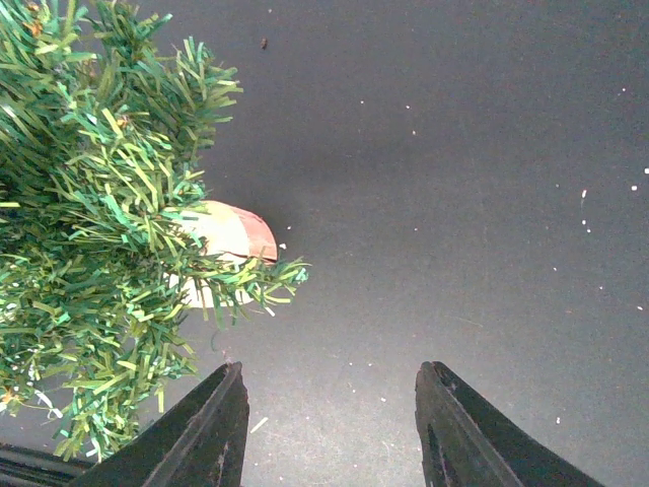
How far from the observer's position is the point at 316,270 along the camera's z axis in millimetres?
359

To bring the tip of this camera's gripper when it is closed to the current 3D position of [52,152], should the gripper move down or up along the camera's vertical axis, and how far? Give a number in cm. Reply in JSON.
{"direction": "up", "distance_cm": 7.0}

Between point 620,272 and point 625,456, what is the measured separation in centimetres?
12.3

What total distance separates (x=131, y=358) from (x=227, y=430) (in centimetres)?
10.0

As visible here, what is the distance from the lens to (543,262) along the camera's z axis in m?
0.293

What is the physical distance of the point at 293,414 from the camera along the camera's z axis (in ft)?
1.161

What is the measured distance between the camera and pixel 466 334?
308 mm

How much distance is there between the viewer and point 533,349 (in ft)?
0.950

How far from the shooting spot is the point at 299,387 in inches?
13.95

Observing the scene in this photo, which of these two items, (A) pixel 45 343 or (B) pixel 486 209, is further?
(B) pixel 486 209

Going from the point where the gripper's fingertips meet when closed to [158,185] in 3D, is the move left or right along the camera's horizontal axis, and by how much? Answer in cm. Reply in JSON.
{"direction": "left", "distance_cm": 6.4}

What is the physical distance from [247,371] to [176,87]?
277 millimetres

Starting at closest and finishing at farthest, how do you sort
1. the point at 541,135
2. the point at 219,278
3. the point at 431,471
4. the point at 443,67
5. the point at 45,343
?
1. the point at 431,471
2. the point at 45,343
3. the point at 219,278
4. the point at 541,135
5. the point at 443,67

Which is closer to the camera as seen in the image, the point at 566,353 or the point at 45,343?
the point at 45,343

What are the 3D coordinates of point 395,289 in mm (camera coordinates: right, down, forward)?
(63, 37, 331)

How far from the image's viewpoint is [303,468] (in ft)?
1.135

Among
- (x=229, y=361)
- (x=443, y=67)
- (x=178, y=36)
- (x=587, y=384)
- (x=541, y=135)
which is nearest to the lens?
(x=587, y=384)

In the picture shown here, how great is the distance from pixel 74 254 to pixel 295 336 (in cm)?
23.3

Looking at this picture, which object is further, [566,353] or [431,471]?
[566,353]

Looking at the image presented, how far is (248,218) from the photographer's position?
1.153 ft

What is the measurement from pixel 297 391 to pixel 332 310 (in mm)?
79

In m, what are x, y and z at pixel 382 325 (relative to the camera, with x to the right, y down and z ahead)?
(0.052, 0.067, 0.332)

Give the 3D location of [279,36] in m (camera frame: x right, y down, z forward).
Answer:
(-0.042, -0.212, 0.400)

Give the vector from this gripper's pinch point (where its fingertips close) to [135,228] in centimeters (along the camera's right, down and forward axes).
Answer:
(-7.6, -4.0, 6.0)

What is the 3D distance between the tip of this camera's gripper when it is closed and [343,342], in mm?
254

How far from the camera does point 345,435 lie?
0.335m

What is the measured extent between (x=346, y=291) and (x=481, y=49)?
232mm
